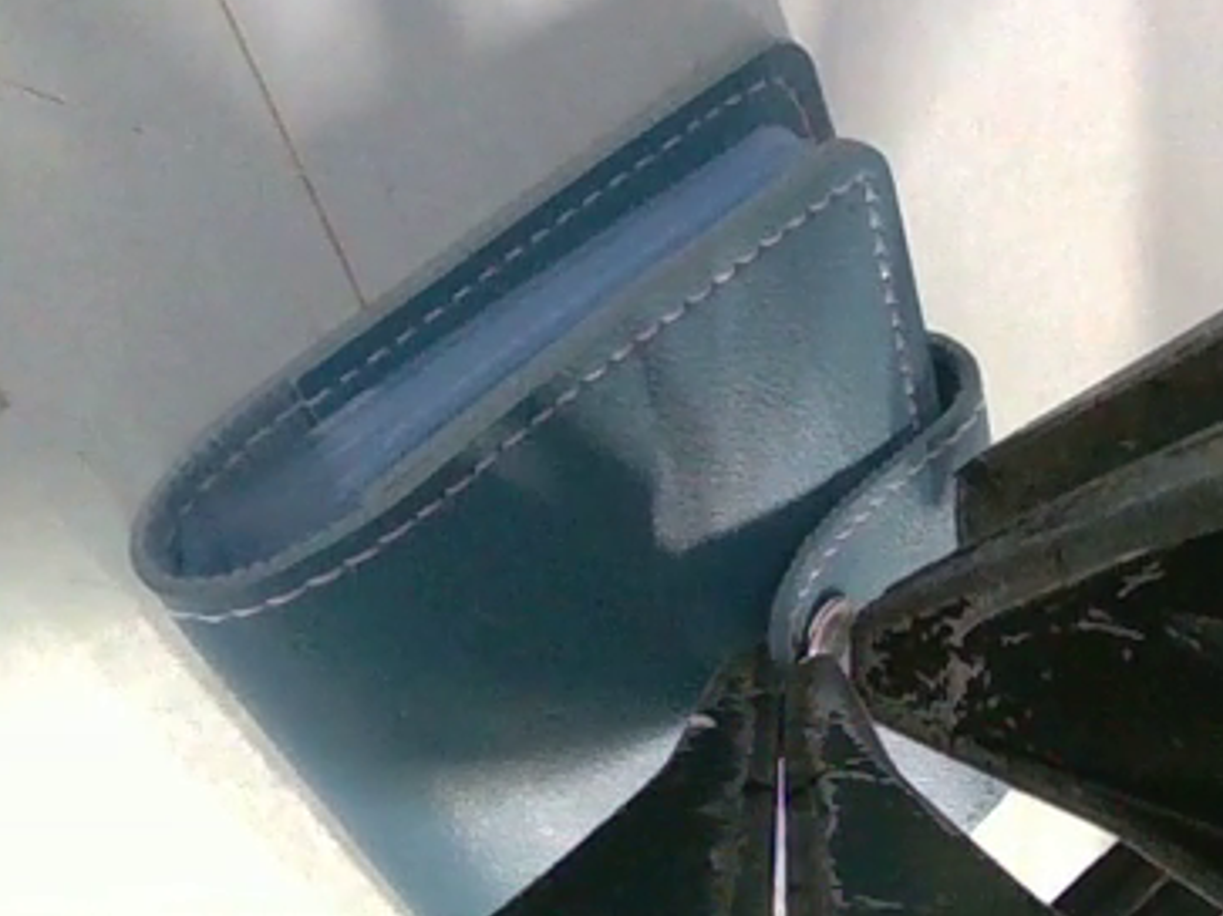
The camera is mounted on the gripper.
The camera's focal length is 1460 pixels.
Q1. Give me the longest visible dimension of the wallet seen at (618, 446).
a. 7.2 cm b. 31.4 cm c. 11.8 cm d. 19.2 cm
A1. a

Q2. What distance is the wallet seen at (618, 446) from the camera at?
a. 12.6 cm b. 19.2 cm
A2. a

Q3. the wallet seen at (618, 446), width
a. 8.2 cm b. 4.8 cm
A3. b

